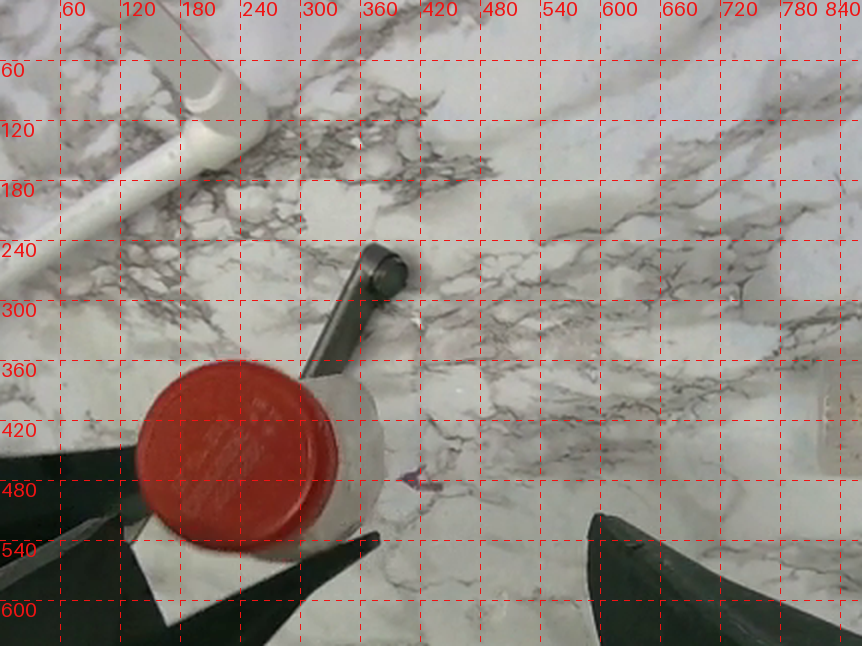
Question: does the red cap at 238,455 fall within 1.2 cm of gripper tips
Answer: no

